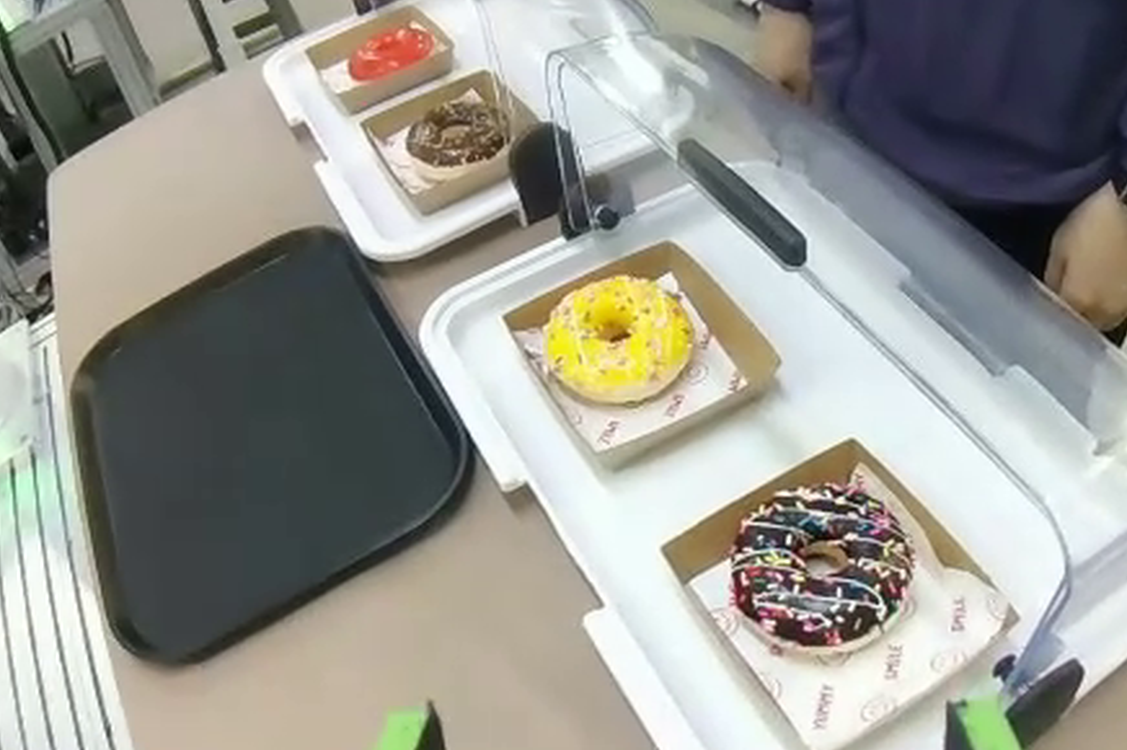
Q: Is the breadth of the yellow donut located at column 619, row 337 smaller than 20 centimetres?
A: yes
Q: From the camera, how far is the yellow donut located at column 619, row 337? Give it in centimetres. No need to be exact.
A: It's about 60 centimetres away.
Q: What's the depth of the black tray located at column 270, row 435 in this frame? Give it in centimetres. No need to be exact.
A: 61 centimetres, roughly.
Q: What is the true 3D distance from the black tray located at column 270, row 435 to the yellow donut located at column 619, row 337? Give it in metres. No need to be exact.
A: roughly 0.25 metres
